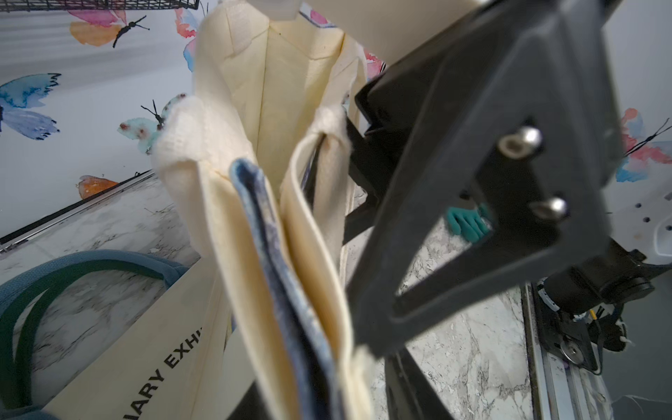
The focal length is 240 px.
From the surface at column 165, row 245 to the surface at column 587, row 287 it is 25 inches.
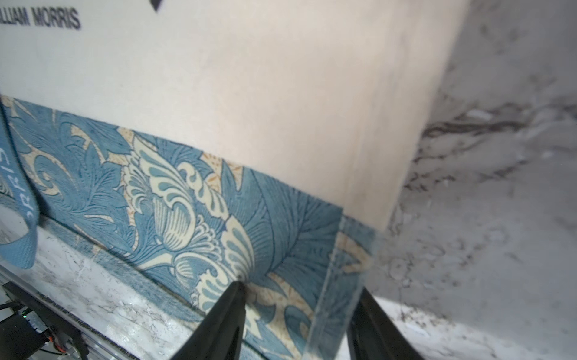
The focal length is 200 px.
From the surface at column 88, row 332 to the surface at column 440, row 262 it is 17 inches.
